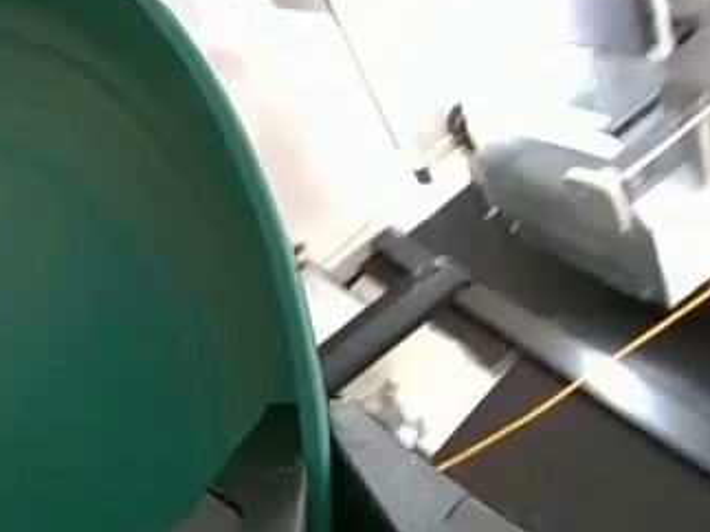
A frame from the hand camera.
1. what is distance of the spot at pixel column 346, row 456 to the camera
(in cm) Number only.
8.2
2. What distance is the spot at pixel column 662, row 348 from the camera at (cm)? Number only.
380.2
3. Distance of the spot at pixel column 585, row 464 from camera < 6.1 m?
yes
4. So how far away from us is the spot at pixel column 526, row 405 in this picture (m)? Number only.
3.876
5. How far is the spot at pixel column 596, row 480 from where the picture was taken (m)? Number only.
3.442
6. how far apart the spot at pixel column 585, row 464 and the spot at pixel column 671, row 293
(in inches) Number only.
35.8
